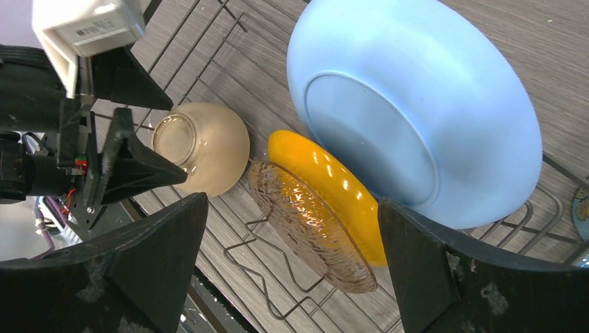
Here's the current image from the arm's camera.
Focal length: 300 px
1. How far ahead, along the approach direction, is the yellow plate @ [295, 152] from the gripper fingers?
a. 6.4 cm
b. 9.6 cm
a. 6.4 cm
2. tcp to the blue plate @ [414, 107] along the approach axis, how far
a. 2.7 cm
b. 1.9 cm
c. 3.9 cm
c. 3.9 cm
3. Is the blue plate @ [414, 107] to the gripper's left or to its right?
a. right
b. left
a. right
